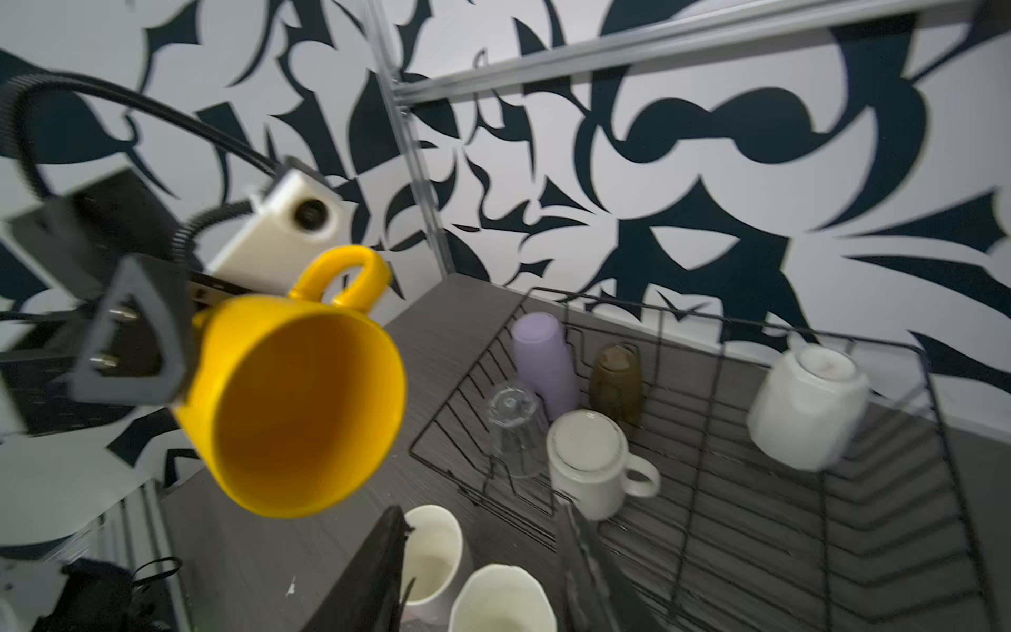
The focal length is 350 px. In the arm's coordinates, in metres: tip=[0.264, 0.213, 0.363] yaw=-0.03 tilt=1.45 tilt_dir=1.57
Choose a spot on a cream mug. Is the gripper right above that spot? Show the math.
Cream mug: pixel (591, 459)
Where the gripper would land: below the image
Gap right in the image ≈ 0.062 m
Gap up in the image ≈ 0.172 m
Image right, in the arm's axes = (cos(yaw), sin(yaw)) = (cos(-0.03), sin(-0.03)) = (1.000, -0.030)
Image up, in the arm's axes = (-sin(yaw), cos(yaw)) = (0.030, 1.000)
Move = gap right × image right + gap up × image up = 0.062 × (1.000, -0.030) + 0.172 × (0.030, 1.000) = (0.067, 0.170) m
New position = tip + move = (0.264, 0.213) + (0.067, 0.170) = (0.331, 0.383) m
Distance to move = √(0.067² + 0.170²) = 0.183 m
Lined up (within 0.02 m)? 0.183 ≥ 0.02, so no
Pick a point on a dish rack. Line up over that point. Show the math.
Dish rack: pixel (760, 545)
Where the gripper would land: below the image
Gap right in the image ≈ 0.215 m
Gap up in the image ≈ 0.127 m
Image right, in the arm's axes = (cos(yaw), sin(yaw)) = (cos(-0.03), sin(-0.03)) = (1.000, -0.030)
Image up, in the arm's axes = (-sin(yaw), cos(yaw)) = (0.030, 1.000)
Move = gap right × image right + gap up × image up = 0.215 × (1.000, -0.030) + 0.127 × (0.030, 1.000) = (0.219, 0.121) m
New position = tip + move = (0.264, 0.213) + (0.219, 0.121) = (0.483, 0.334) m
Distance to move = √(0.219² + 0.121²) = 0.250 m
Lined up before moving (within 0.02 m)? 0.250 ≥ 0.02, so no
